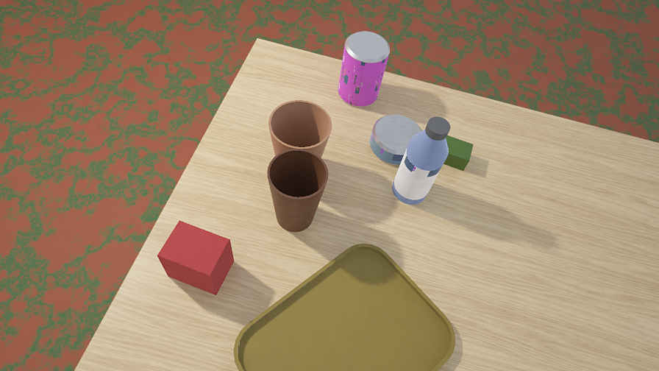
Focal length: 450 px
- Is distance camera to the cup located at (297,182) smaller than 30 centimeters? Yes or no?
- No
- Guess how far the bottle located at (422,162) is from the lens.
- I'd say 61.6 centimeters.
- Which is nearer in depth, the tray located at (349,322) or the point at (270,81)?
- The tray located at (349,322) is nearer.
